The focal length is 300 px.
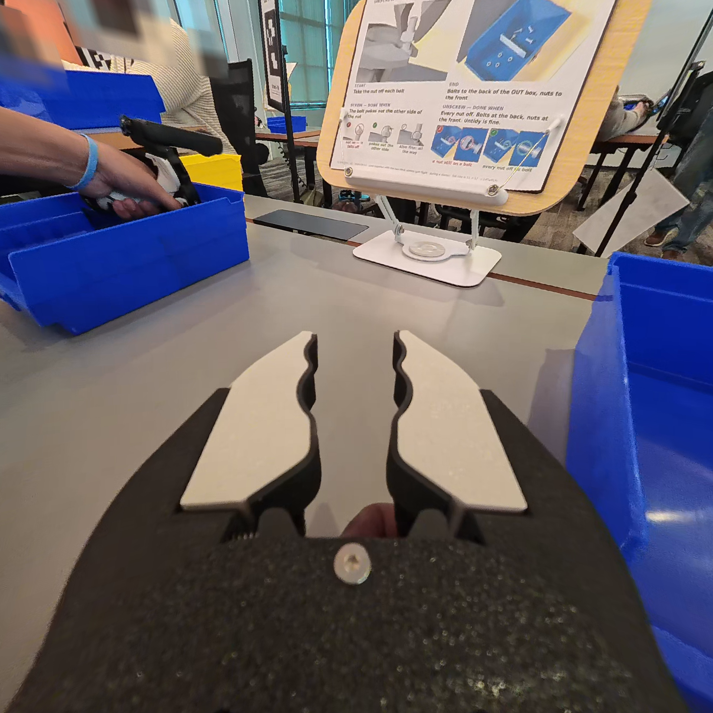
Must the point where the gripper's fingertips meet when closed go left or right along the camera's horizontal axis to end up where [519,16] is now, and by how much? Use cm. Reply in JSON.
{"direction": "right", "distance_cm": 17.6}

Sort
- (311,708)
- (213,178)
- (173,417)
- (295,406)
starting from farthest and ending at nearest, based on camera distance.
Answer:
(213,178)
(173,417)
(295,406)
(311,708)

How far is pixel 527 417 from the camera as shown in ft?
0.853

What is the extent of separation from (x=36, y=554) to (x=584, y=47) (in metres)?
0.617

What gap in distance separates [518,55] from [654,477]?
43.0 cm

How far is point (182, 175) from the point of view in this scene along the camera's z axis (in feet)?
1.442

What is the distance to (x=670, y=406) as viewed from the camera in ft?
0.868

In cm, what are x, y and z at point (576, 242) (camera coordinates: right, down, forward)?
(185.0, -96.2, 251.9)

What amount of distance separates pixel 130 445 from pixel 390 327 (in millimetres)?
274

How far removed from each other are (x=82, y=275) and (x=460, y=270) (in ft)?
1.594

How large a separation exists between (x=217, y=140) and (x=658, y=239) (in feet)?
11.057

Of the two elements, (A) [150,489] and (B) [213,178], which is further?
(B) [213,178]

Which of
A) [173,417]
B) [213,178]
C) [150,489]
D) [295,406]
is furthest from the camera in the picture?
[213,178]

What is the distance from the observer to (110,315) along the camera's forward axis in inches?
14.44

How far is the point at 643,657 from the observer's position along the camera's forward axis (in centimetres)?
4.3

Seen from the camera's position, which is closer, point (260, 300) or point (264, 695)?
point (264, 695)

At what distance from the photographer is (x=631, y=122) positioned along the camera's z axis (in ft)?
5.394

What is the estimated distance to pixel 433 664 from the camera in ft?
0.129

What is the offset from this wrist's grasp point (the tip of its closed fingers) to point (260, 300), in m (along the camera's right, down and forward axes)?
(-0.132, -0.068, 0.267)

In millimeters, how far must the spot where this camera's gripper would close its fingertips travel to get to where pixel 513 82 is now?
388

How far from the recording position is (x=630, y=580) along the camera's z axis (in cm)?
5.1

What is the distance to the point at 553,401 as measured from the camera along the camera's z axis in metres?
0.273

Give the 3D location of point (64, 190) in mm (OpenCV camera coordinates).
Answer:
(-652, -371, 667)

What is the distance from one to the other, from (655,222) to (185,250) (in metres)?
2.414

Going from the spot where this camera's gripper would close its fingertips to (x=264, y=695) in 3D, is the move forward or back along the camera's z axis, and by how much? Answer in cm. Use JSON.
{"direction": "back", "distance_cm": 10.7}

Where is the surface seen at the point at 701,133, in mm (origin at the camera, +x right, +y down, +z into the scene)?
(2286, -1479, 1981)
